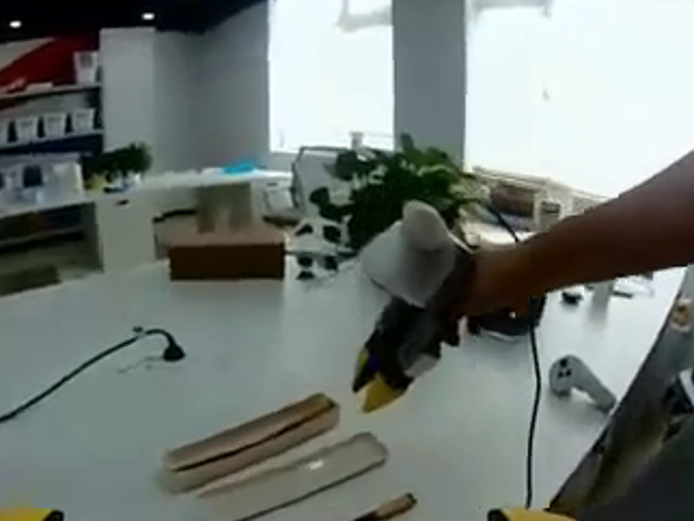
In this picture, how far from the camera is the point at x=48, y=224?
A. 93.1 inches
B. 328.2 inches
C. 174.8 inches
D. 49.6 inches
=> C
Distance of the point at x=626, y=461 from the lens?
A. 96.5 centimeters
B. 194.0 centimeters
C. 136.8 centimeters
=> C
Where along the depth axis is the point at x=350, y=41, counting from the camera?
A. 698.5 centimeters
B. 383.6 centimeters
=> B
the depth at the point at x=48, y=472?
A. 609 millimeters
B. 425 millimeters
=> B
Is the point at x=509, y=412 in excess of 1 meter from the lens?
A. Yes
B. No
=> B
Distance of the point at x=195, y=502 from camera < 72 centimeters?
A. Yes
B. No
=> A
